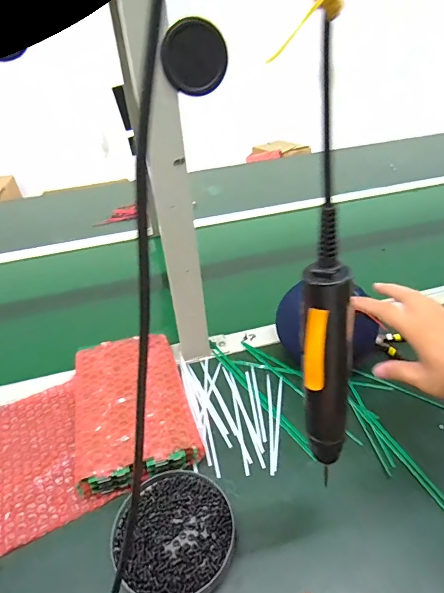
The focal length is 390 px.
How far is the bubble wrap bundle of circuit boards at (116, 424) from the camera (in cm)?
48.8
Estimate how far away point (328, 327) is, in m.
0.254
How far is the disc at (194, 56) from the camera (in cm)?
35.8
